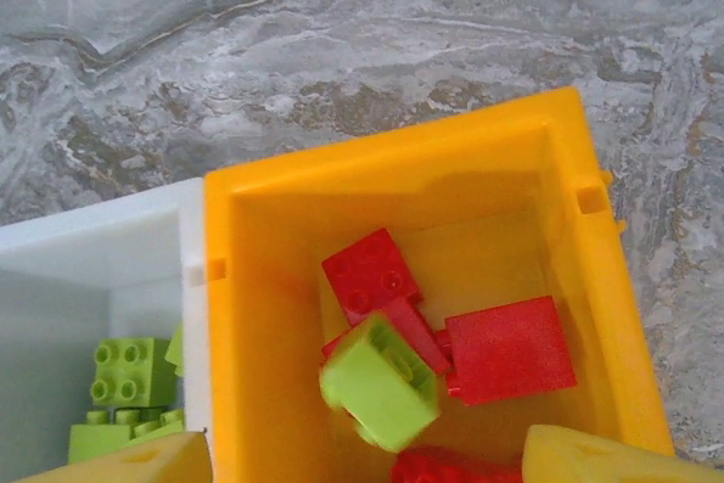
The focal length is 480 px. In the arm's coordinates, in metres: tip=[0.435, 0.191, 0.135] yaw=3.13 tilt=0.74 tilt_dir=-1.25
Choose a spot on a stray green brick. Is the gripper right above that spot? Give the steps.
Stray green brick: at (382, 383)
Going straight down, the gripper lands at: (417, 429)
Error right in the picture ≈ -0.009 m
Error up in the picture ≈ 0.014 m
Picture right, in the arm's axes = (cos(yaw), sin(yaw)) = (cos(3.13), sin(3.13)) = (-1.000, 0.012)
Picture up, in the arm's axes = (-sin(yaw), cos(yaw)) = (-0.012, -1.000)
Move = error right × picture right + error up × picture up = -0.009 × (-1.000, 0.012) + 0.014 × (-0.012, -1.000) = (0.009, -0.014) m
New position = tip + move = (0.435, 0.191) + (0.009, -0.014) = (0.444, 0.177) m
Distance to move = √(0.009² + (-0.014)²) = 0.017 m
Lined up (within 0.02 m)? 0.017 < 0.02, so yes
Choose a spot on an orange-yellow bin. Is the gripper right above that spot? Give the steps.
Orange-yellow bin: at (385, 162)
Going straight down, the gripper lands at: (417, 429)
Error right in the picture ≈ -0.003 m
Error up in the picture ≈ 0.080 m
Picture right, in the arm's axes = (cos(yaw), sin(yaw)) = (cos(3.13), sin(3.13)) = (-1.000, 0.012)
Picture up, in the arm's axes = (-sin(yaw), cos(yaw)) = (-0.012, -1.000)
Move = error right × picture right + error up × picture up = -0.003 × (-1.000, 0.012) + 0.080 × (-0.012, -1.000) = (0.002, -0.080) m
New position = tip + move = (0.435, 0.191) + (0.002, -0.080) = (0.437, 0.111) m
Distance to move = √(0.002² + (-0.080)²) = 0.080 m
Lined up (within 0.02 m)? 0.080 ≥ 0.02, so no
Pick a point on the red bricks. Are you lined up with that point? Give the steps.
Red bricks: at (510, 348)
Going straight down, the gripper lands at: (417, 429)
Error right in the picture ≈ 0.029 m
Error up in the picture ≈ 0.025 m
Picture right, in the arm's axes = (cos(yaw), sin(yaw)) = (cos(3.13), sin(3.13)) = (-1.000, 0.012)
Picture up, in the arm's axes = (-sin(yaw), cos(yaw)) = (-0.012, -1.000)
Move = error right × picture right + error up × picture up = 0.029 × (-1.000, 0.012) + 0.025 × (-0.012, -1.000) = (-0.029, -0.025) m
New position = tip + move = (0.435, 0.191) + (-0.029, -0.025) = (0.406, 0.166) m
Distance to move = √((-0.029)² + (-0.025)²) = 0.038 m
Lined up (within 0.02 m)? 0.038 ≥ 0.02, so no
